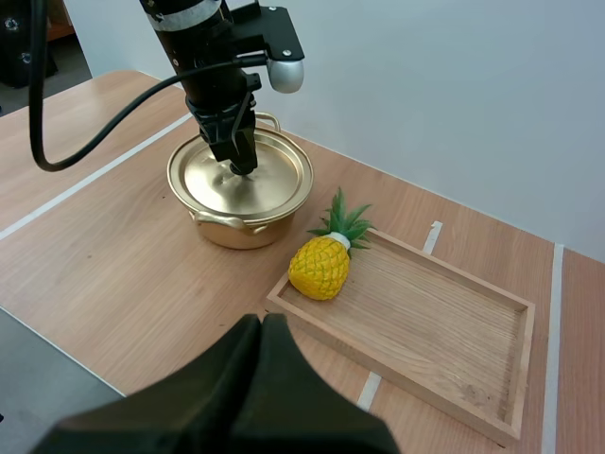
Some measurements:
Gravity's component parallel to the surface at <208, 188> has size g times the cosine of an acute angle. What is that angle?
81 degrees

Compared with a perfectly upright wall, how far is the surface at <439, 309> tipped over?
90 degrees

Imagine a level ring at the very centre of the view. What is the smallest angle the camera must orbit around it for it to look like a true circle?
43 degrees

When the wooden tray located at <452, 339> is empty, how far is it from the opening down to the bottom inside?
1.5 cm

